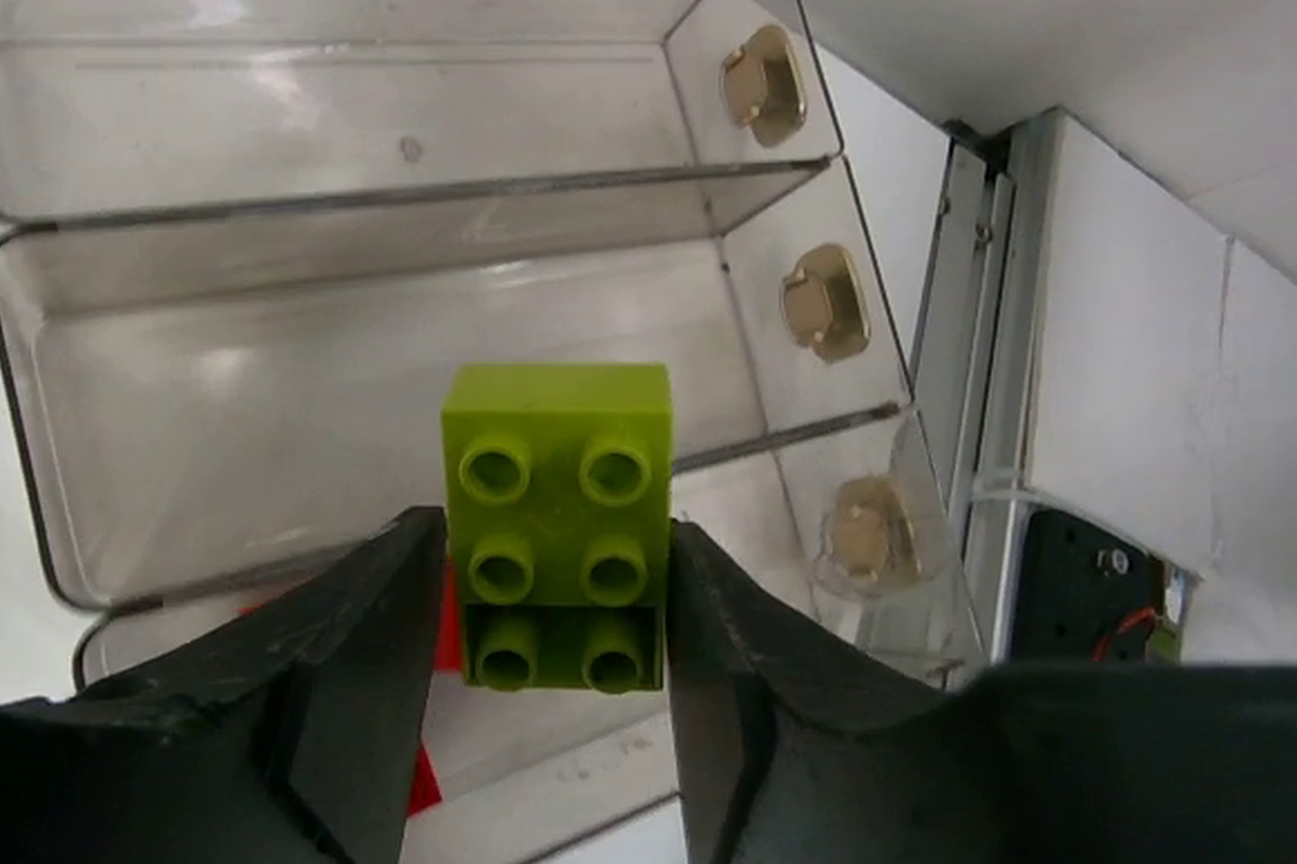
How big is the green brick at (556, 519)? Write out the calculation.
Real size: about 4.9 cm
Edges: (556, 365), (556, 686)
Apparent size = 686 - 365 = 321 px
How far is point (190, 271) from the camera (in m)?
0.225
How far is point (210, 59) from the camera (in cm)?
25.4
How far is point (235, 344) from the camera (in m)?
0.244
